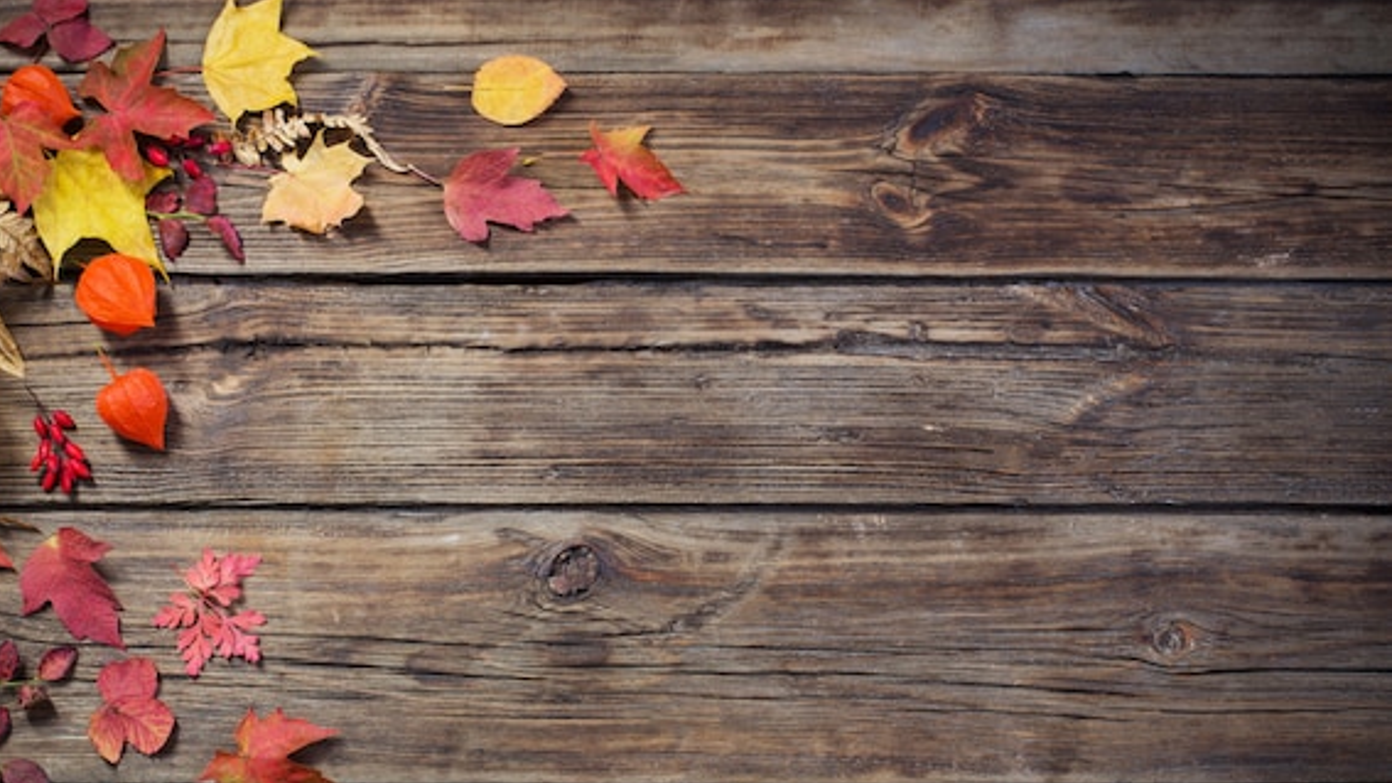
Measured point to point, the orange physalis lantern at (133, 406) and the yellow maple leaf at (251, 57) are 20.6 cm apart.
Taking its longest dimension, the orange physalis lantern at (133, 406) measures about 6.2 cm.
Relative to the camera, the red maple leaf at (136, 106) sits at a depth of 104.3 cm.
Based on the photo, the length of the dried fern frond at (300, 133) is estimated at 9.8 cm.
The real-world width of the orange physalis lantern at (133, 406) is close to 3.7 cm.
The width across the yellow maple leaf at (251, 57) works out to 6.7 cm.
